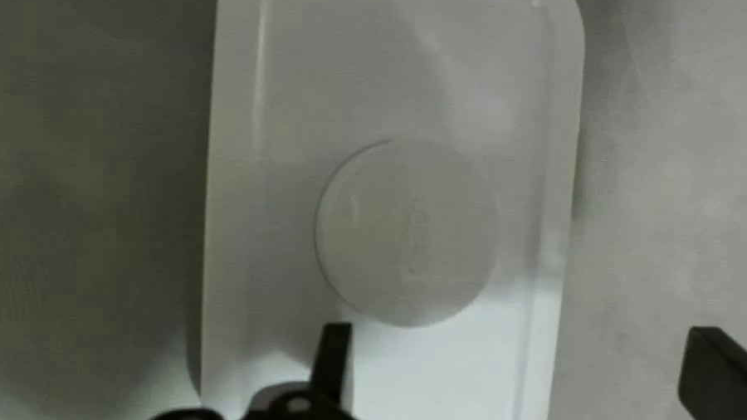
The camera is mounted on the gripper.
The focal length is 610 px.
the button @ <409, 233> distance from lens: 17 cm
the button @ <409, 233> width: 5 cm
